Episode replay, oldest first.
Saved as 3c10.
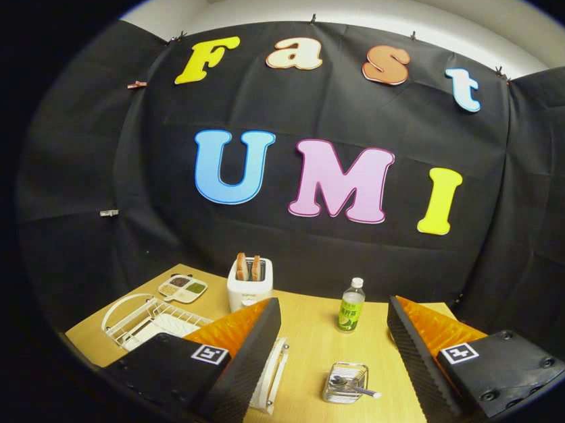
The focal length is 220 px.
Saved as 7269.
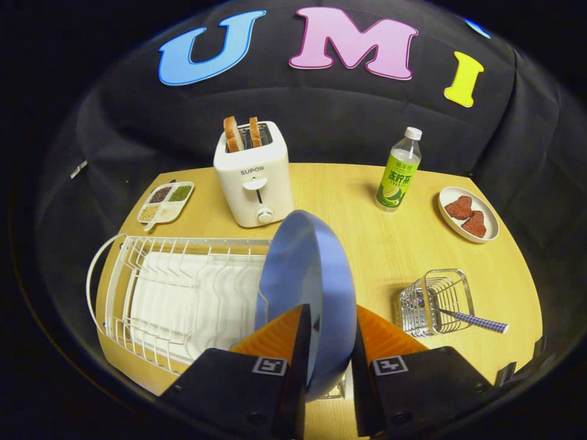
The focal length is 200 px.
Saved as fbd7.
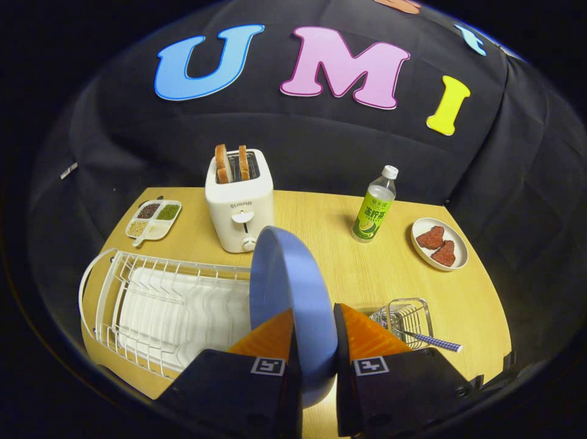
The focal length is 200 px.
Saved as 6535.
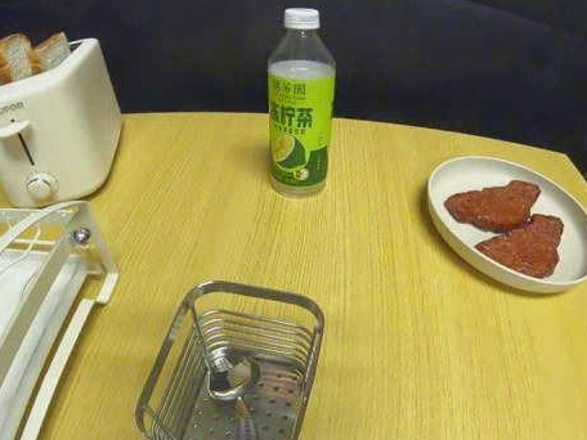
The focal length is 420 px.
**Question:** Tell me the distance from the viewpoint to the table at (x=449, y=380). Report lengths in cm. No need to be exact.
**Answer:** 26 cm

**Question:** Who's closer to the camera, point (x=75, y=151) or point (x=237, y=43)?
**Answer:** point (x=75, y=151)

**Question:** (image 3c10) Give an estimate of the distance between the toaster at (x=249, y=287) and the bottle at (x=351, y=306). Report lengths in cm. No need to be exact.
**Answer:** 26 cm

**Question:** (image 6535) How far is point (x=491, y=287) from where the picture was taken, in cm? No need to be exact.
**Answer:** 34 cm

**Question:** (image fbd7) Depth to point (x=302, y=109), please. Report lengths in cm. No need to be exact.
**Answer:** 47 cm

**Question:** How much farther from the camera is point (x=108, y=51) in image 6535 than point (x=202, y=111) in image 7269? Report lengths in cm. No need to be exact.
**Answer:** 12 cm

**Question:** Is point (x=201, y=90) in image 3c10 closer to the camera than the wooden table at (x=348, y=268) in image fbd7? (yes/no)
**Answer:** no

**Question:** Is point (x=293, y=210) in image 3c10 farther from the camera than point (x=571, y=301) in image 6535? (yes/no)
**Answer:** yes

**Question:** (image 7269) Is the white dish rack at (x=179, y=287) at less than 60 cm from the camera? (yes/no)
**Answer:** yes

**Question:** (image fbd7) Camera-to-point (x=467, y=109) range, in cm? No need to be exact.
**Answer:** 41 cm

